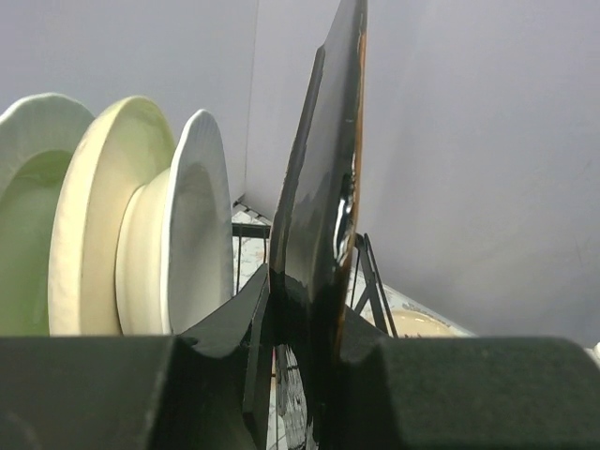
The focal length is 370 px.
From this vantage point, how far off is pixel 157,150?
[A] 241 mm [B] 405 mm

[A] 241 mm

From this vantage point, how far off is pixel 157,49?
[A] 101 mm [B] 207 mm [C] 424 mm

[C] 424 mm

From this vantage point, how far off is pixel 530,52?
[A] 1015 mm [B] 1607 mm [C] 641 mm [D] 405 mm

[D] 405 mm

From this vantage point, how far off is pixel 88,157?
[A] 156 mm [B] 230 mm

[A] 156 mm

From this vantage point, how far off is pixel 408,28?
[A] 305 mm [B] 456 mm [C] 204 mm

[B] 456 mm

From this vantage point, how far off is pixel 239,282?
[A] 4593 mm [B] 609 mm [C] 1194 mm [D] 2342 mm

[B] 609 mm

